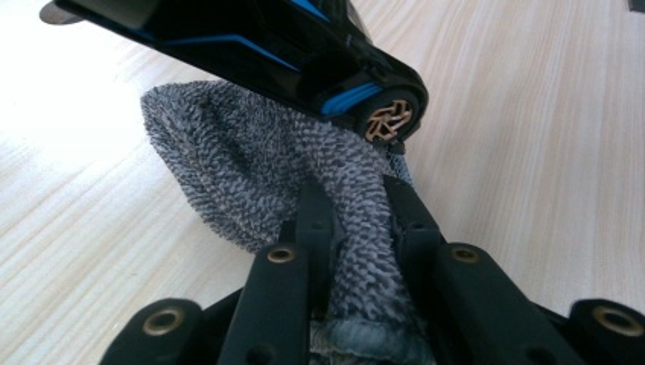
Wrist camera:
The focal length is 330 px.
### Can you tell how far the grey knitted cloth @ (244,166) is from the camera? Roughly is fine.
It's 0.11 m away.

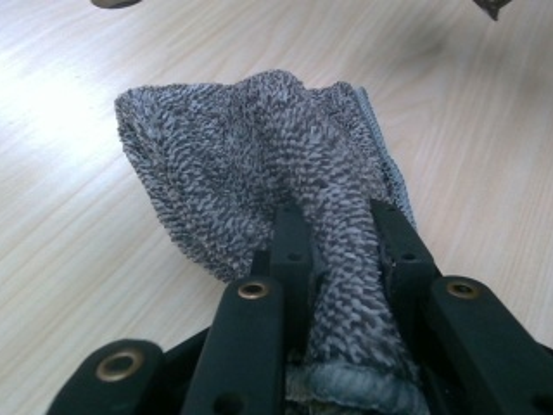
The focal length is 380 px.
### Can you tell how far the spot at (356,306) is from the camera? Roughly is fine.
It's 0.07 m away.

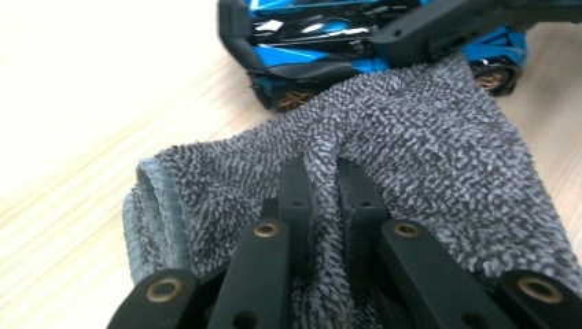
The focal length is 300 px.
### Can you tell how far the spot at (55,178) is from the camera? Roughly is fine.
It's 0.13 m away.

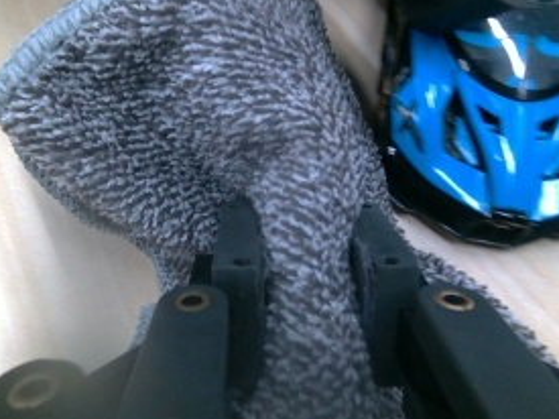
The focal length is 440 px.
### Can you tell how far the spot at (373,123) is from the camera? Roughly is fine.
It's 0.13 m away.

